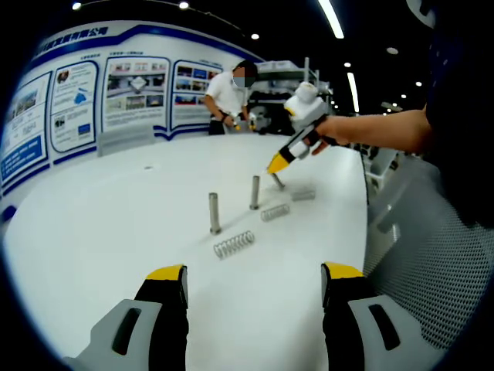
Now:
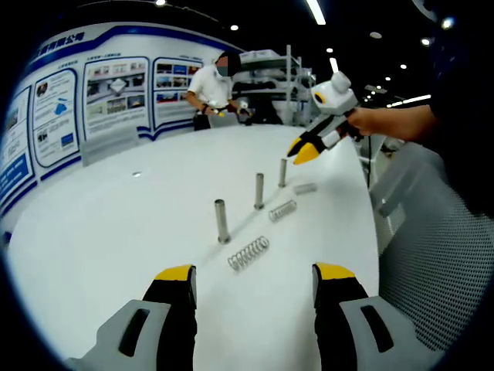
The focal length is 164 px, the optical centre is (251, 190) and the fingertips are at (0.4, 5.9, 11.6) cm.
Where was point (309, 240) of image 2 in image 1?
[298, 241]
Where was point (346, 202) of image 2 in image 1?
[341, 210]
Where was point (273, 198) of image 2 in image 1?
[269, 200]
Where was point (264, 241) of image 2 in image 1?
[250, 235]
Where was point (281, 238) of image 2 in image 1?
[270, 236]
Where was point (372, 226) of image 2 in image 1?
[363, 232]
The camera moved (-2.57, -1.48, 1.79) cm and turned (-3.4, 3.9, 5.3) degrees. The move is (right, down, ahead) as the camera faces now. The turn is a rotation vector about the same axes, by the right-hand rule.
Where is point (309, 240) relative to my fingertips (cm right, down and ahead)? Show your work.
In image 1: (298, 241)
Lens distortion: too large to triangulate
Depth by eye ~ 20.0 cm
Right of the camera ~ 7.7 cm
Down from the camera ~ 6.6 cm
Offset = (right, down, depth) - fingertips = (7.7, 6.6, 20.0) - (0.4, 5.9, 11.6) = (7.3, 0.7, 8.4) cm
Is that point where the fingertips would close? no
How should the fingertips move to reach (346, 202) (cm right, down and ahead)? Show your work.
In image 1: (341, 210)
Lens distortion: too large to triangulate
Depth by eye ~ 28.2 cm
Right of the camera ~ 18.4 cm
Down from the camera ~ 2.5 cm
Offset = (right, down, depth) - fingertips = (18.4, 2.5, 28.2) - (0.4, 5.9, 11.6) = (18.0, -3.4, 16.6) cm
Is that point where the fingertips would close? no
